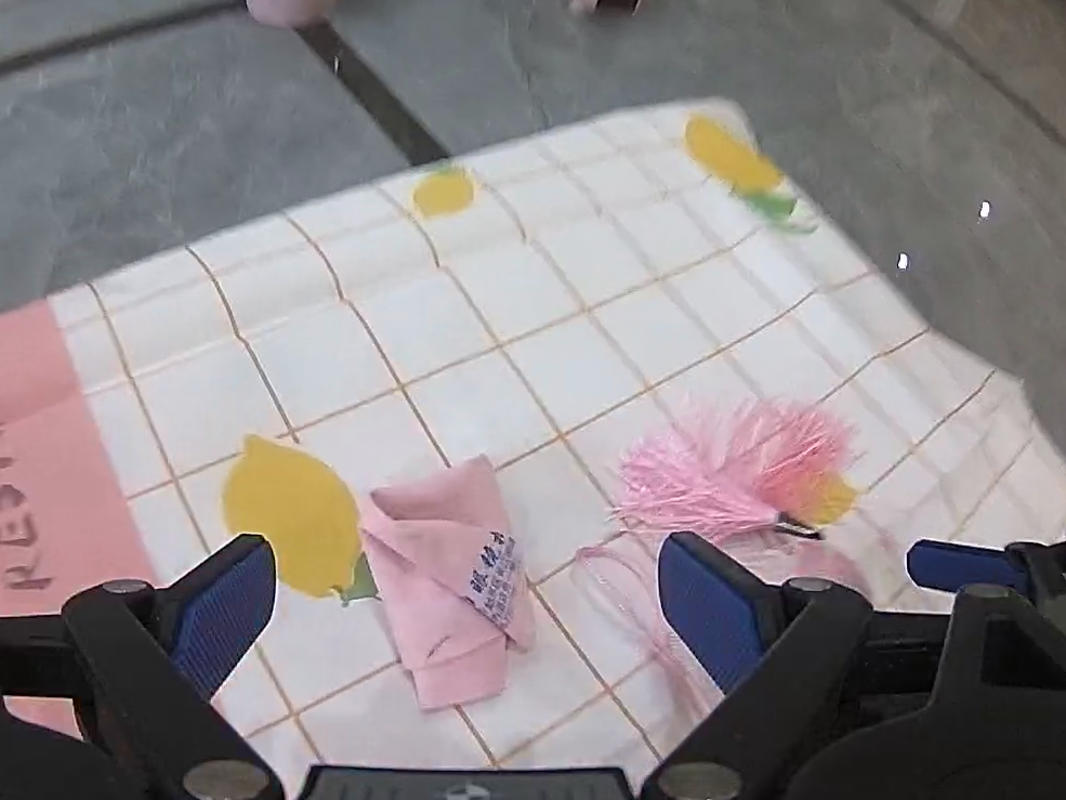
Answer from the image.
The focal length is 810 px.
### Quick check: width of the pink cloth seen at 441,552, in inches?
1.8 in

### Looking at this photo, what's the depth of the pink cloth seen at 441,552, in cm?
25.0 cm

